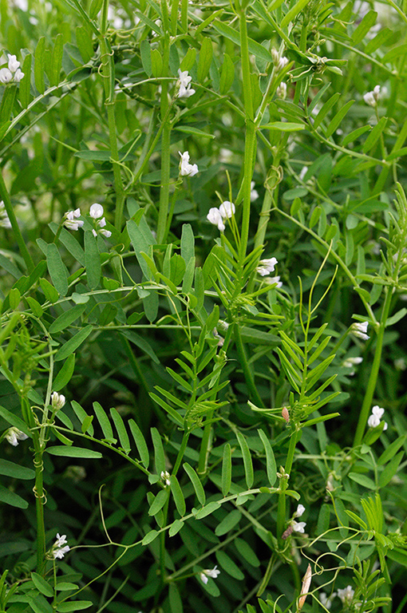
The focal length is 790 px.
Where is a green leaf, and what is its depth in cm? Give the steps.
Pixel: (92, 260)
Endpoints: (89, 230), (94, 289)
Size in the image = √((94 − 89)² + (289 − 230)²) = 59 px
Physical size ≈ 1.4 cm
Depth = focal length × physical size ÷ size in the image = 790 × 1.4 ÷ 59 = 18.7 cm
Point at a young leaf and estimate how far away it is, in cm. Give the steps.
Pixel: (120, 430)
Endpoints: (112, 407), (128, 452)
Size in the image = √((128 − 112)² + (452 − 407)²) = 48 px
Physical size ≈ 1.1 cm
Depth = focal length × physical size ÷ size in the image = 790 × 1.1 ÷ 48 = 18.1 cm
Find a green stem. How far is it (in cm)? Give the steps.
Pixel: (248, 136)
Endpoints: (243, 13), (243, 258)
Size in the image = 258 − 13 = 245 px
Physical size ≈ 5.2 cm
Depth = focal length × physical size ÷ size in the image = 790 × 5.2 ÷ 245 = 16.8 cm
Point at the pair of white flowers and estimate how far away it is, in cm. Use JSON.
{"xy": [93, 214], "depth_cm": 18.8}
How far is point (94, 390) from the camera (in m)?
0.242
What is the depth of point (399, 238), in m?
0.188
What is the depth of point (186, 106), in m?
0.202
